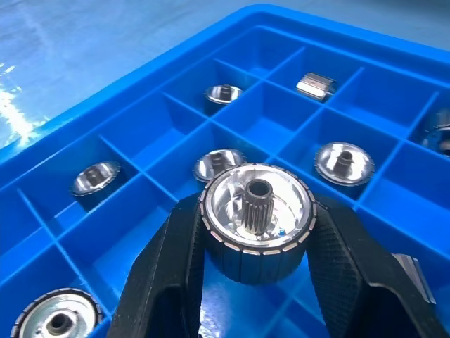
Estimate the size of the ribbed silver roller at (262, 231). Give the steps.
Physical size: about 3.8 cm
Endpoints: (250, 163), (271, 282)
Size in the image = sqrt((271 - 250)^2 + (282 - 163)^2) = 121 px
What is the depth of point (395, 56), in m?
0.175
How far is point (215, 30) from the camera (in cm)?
20.6
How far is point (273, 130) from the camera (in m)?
0.209
